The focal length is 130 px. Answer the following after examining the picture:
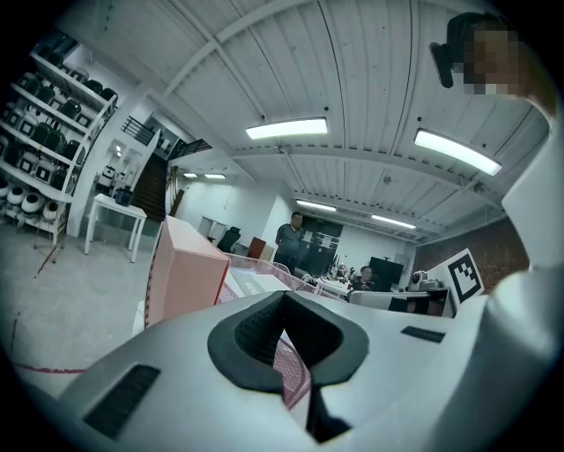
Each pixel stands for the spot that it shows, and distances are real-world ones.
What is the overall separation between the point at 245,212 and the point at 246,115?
260.2 centimetres

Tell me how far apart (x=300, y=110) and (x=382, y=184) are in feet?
7.102

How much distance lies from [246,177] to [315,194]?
7.736 feet

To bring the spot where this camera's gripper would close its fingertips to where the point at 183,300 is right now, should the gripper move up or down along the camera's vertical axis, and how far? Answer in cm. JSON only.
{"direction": "down", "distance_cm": 2.1}

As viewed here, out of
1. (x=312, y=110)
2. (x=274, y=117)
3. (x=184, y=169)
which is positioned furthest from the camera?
(x=184, y=169)

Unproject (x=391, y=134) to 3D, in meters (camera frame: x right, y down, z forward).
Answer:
(1.468, -1.229, 1.281)

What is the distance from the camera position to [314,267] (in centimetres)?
480.2

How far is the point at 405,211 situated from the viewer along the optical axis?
109.41 inches

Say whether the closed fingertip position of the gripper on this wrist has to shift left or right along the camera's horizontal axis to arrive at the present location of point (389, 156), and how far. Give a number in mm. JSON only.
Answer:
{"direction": "right", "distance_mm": 1643}

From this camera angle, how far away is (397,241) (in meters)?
4.032

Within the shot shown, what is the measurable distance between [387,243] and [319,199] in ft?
10.145

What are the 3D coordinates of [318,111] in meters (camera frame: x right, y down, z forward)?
(0.485, -1.547, 1.446)

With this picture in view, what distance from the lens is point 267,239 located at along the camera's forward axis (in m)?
3.767

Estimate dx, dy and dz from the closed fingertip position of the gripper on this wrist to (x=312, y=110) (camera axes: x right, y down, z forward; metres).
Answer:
(0.397, -1.625, 1.353)

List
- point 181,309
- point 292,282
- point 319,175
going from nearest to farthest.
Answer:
point 181,309
point 292,282
point 319,175

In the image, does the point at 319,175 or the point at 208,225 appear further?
the point at 208,225

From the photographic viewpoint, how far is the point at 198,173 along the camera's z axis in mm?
4704

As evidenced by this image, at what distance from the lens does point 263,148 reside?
2627mm

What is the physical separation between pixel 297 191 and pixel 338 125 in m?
2.778

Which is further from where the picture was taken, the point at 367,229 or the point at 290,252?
the point at 367,229

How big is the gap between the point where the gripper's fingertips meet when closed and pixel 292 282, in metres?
0.344

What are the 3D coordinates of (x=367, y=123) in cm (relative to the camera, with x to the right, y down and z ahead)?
(111.7, -134.8, 131.1)

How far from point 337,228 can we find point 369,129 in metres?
3.797

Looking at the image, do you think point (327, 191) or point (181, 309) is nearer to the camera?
point (181, 309)

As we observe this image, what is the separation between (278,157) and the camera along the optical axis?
9.299ft

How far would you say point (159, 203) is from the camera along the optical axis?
12.279 ft

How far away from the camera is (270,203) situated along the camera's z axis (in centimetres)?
373.6
